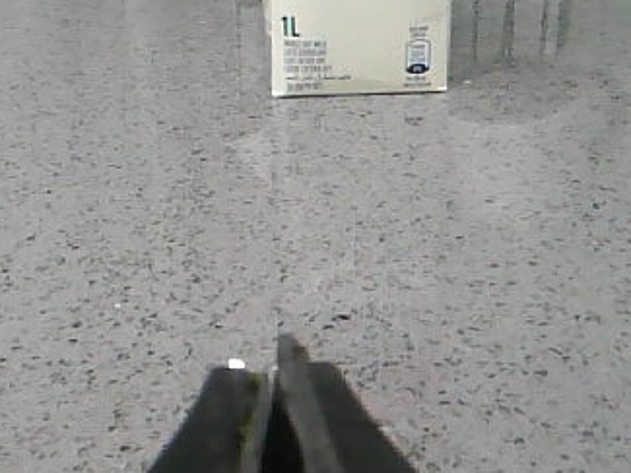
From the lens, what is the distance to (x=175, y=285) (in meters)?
0.274

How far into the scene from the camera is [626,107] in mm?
384

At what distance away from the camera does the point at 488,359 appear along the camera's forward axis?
24.1 centimetres

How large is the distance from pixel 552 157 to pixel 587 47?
5.03 inches

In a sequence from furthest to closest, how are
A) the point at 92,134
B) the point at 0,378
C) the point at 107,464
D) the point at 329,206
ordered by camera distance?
1. the point at 92,134
2. the point at 329,206
3. the point at 0,378
4. the point at 107,464

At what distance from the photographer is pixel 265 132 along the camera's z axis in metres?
0.369

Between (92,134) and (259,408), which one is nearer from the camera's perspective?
(259,408)

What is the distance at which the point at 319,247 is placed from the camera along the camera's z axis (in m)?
0.291

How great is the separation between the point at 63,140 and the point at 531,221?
18.2 cm

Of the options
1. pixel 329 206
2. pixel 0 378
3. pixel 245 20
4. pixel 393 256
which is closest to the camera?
pixel 0 378

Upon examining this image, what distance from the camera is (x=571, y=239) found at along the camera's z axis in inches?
11.53

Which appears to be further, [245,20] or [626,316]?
[245,20]

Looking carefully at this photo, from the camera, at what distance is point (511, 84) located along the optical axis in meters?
0.408

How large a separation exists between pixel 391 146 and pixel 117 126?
0.111 metres

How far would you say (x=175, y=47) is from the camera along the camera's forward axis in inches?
18.31

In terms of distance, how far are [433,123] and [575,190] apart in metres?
0.073

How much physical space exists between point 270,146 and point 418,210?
0.073 metres

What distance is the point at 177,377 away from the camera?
237 mm

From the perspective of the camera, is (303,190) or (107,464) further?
(303,190)

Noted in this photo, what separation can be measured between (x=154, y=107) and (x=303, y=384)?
11.86 inches

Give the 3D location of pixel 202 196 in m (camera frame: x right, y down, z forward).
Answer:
(-0.038, -0.014, 0.323)

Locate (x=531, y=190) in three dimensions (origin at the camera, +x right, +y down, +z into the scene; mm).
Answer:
(72, -15, 322)

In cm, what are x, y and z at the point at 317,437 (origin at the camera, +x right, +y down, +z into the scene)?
(0.0, 2.0, 9.7)
